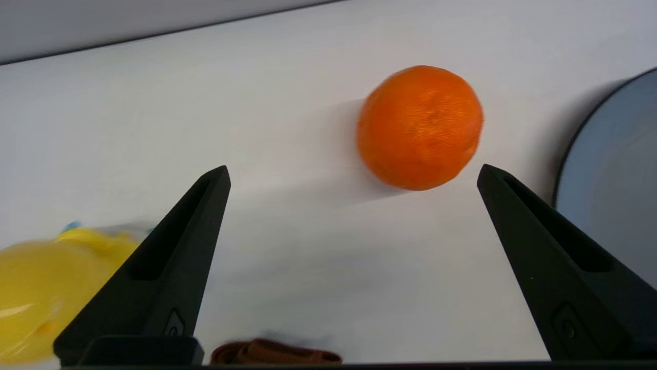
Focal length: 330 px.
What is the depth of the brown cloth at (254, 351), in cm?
23.0
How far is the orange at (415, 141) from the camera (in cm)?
18.0
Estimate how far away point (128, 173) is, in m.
0.23
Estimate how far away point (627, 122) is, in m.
0.23
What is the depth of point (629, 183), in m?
0.24
